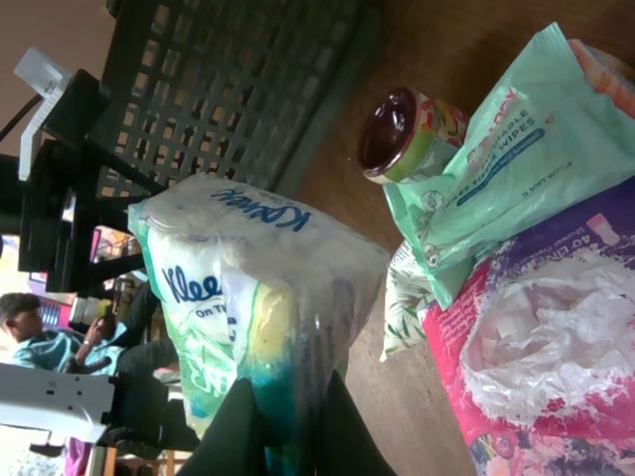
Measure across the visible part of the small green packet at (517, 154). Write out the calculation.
Physical size ≈ 12.0 cm
Edge pixels: (400, 230), (607, 96)
Apparent size = √((607 − 400)² + (230 − 96)²) = 247 px
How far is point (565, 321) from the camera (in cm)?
16.8
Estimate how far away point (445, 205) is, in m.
0.23
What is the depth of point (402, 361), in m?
0.33
